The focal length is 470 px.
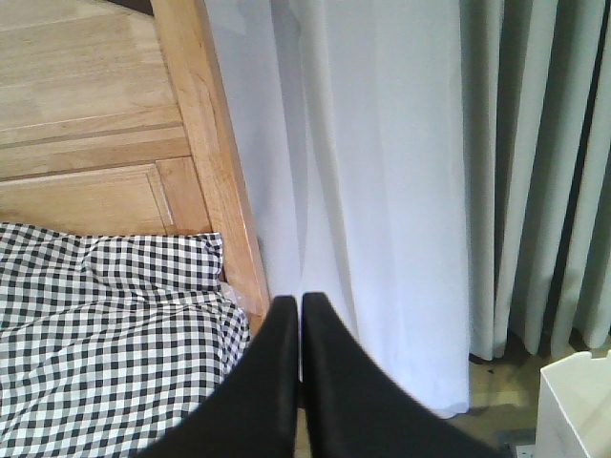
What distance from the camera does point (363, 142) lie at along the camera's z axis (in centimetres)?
83.8

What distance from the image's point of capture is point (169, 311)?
742mm

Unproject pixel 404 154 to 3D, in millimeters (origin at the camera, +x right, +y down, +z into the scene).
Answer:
(198, -101, 859)

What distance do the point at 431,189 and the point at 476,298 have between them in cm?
38.9

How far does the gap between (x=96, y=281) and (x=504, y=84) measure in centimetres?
82.6

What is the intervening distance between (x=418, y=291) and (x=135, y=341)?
0.55 meters

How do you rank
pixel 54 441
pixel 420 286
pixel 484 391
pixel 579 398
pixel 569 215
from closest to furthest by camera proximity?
pixel 54 441
pixel 579 398
pixel 420 286
pixel 569 215
pixel 484 391

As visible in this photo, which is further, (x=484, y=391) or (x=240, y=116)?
(x=484, y=391)

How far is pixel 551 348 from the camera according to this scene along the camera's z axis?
1204mm

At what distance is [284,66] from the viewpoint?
0.84 m

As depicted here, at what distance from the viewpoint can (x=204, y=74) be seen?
705mm

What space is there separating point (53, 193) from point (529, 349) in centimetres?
114.9

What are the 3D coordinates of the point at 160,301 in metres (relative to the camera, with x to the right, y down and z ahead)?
(-0.220, 0.150, 0.786)

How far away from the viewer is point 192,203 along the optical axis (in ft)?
2.69

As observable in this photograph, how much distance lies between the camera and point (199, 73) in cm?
70.5

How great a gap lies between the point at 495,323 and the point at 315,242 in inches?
21.36

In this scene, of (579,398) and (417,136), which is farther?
(417,136)

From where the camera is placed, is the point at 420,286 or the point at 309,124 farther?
the point at 420,286

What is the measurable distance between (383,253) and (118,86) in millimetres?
555

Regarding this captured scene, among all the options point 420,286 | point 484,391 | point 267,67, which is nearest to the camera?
point 267,67

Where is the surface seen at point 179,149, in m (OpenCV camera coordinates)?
(-0.188, -0.099, 0.773)

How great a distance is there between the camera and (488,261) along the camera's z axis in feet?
3.50

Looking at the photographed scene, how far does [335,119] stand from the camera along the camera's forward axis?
0.79 meters
